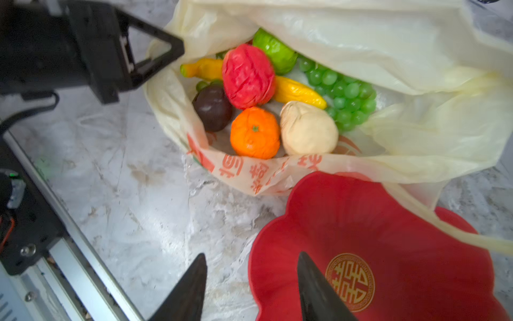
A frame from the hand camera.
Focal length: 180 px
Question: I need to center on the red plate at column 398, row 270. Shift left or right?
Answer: Looks like right.

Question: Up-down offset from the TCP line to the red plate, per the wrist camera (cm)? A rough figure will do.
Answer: The red plate is 12 centimeters down.

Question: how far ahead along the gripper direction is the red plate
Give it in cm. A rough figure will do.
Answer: Estimated 8 centimeters.

